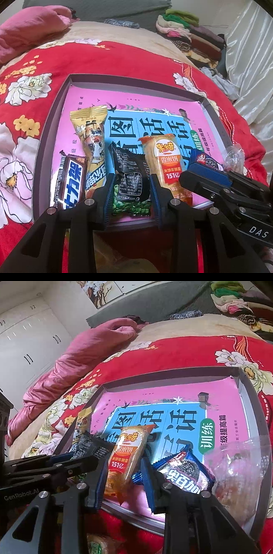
**Work out how far the blue cookie packet at pixel [186, 470] is from the camera's viewpoint. Answer in cm. Tell me briefly.**
Roughly 10.0 cm from the viewpoint.

**How much distance separates the camera from the orange rice-cracker packet at pixel [127, 455]? Answer in cm. Tell me briefly.**
Around 13.6 cm.

**For my depth test, please say which of point [225, 441] and point [127, 351] is the farther object. Tell me briefly.**
I think point [127, 351].

**What's the z-distance of point [223, 447] from the camera? Answer in cm. Tell me briefly.**
It's roughly 11.7 cm from the lens.

**depth of point [191, 460]
Answer in cm. Tell me briefly.**
Somewhere near 10.4 cm.

**which one is more distant point [184, 359] or point [147, 396]
Tell me briefly.**
The more distant is point [184, 359].

**I'm checking: point [45, 377] further than 100 cm from the camera?**
No

